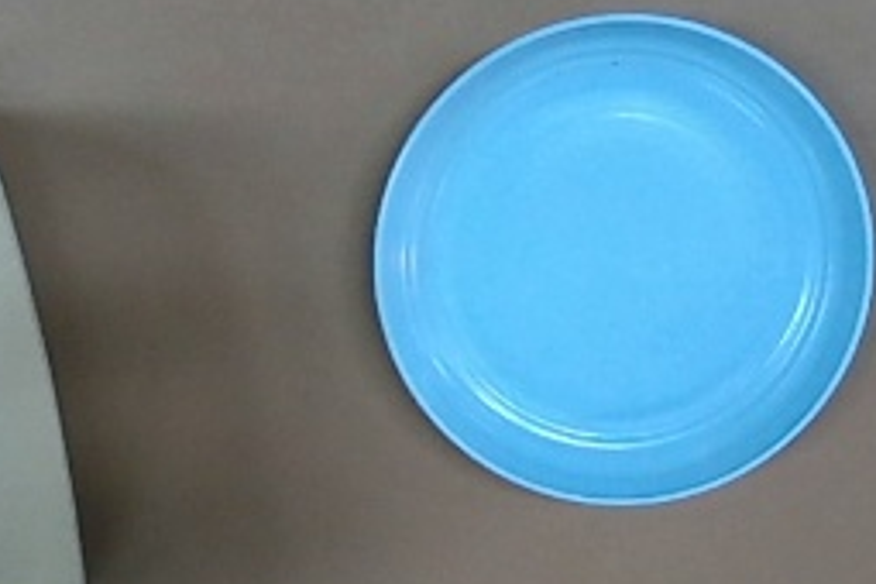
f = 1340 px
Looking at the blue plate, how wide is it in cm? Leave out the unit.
20

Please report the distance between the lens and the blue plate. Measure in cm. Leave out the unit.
54

